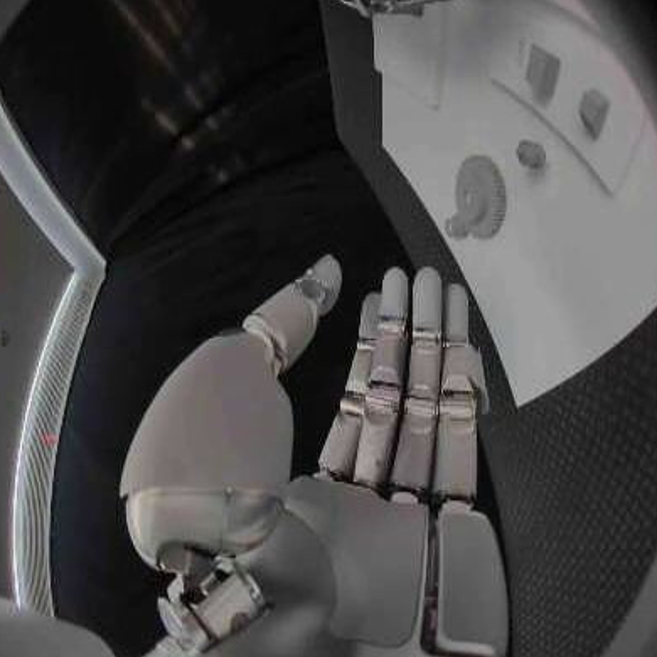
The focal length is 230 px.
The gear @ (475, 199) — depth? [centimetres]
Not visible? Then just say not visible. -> 16 centimetres.
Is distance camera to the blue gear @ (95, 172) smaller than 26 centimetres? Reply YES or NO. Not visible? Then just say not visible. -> not visible
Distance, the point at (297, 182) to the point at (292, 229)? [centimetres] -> 30 centimetres.
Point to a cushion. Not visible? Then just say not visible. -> not visible
